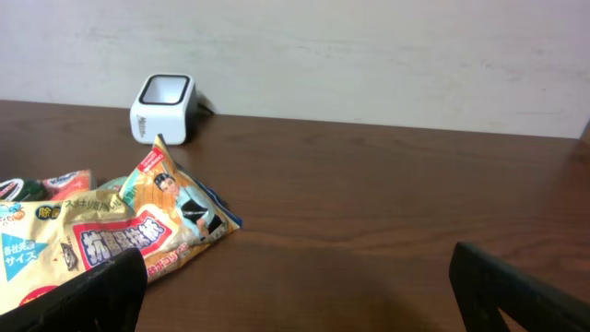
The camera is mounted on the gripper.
Q: lateral offset of the small white box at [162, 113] from the end effector's fingertips. Roughly is fine. Answer: Left 20cm.
how far do I still have to push forward to be even with the small white box
Roughly is fine. Answer: 38cm.
